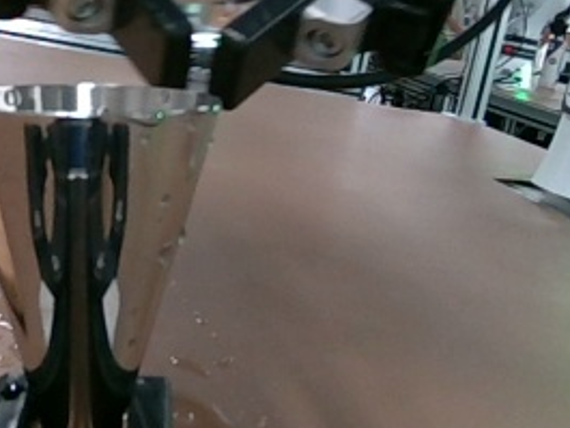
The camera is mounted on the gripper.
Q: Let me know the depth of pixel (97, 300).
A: 12.2 cm.
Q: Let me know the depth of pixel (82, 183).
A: 11.4 cm.
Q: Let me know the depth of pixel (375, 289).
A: 52.5 cm.
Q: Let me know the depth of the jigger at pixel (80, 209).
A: 11.5 cm.
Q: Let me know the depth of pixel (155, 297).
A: 13.2 cm.
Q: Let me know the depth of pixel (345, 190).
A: 79.1 cm.
